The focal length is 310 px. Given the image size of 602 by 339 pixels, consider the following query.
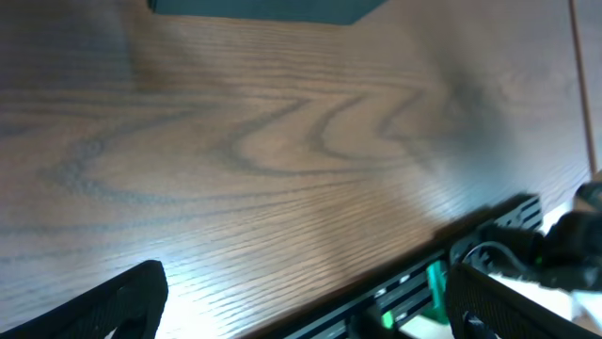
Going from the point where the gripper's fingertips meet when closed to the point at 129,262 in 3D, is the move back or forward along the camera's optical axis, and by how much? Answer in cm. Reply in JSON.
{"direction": "forward", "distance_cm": 12.8}

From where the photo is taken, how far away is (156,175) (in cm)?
23.5

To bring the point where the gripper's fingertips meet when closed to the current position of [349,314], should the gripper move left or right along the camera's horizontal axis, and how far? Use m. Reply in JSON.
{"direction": "right", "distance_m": 0.048}

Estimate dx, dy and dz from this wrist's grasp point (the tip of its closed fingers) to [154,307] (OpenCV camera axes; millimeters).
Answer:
(-43, 7, -6)

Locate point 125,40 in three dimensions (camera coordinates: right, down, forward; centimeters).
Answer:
(-13.3, -9.7, 22.6)

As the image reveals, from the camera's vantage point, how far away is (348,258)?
0.333 m

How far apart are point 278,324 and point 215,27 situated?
0.901 feet

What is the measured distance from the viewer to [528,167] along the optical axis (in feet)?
1.874

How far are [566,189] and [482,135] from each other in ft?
1.171

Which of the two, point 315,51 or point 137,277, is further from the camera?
point 315,51

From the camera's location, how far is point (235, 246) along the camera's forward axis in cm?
26.6

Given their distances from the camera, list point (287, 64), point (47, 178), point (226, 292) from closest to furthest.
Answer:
point (47, 178) → point (226, 292) → point (287, 64)

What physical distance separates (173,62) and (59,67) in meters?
0.074

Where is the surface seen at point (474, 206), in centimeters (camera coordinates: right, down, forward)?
(26.5, 5.7, 46.9)

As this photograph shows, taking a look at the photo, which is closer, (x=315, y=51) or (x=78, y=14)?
(x=78, y=14)

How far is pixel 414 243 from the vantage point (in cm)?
39.2

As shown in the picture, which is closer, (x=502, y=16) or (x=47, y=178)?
(x=47, y=178)

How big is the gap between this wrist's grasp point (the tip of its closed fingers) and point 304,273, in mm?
218

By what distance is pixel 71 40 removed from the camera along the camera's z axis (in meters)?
0.209

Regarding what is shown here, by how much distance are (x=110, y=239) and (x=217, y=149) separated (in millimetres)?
104

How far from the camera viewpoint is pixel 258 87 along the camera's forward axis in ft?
0.928

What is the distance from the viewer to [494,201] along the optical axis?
50.0 cm

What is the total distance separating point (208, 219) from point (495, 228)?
1.273 ft

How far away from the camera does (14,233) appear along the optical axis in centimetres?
19.1

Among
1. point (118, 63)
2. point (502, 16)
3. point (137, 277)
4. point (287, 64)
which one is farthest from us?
point (502, 16)

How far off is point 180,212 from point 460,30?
0.477 metres

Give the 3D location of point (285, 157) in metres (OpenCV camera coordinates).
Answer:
(-0.017, -0.012, 0.296)
